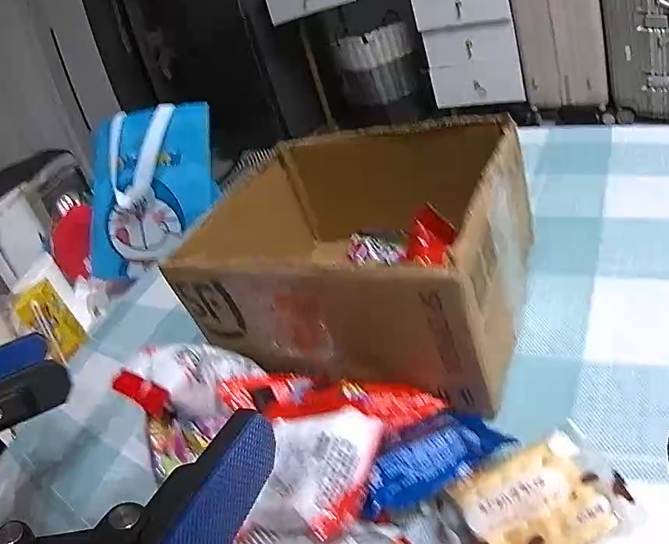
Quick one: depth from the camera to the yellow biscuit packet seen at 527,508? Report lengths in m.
Somewhere near 0.191m.

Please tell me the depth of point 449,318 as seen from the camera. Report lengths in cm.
Approximately 21.2cm.

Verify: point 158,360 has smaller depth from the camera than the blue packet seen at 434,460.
nope

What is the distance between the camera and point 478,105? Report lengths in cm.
Maybe 187.1cm.

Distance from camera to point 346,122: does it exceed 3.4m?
nope

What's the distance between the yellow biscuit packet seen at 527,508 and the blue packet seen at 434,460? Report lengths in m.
Roughly 0.051m.

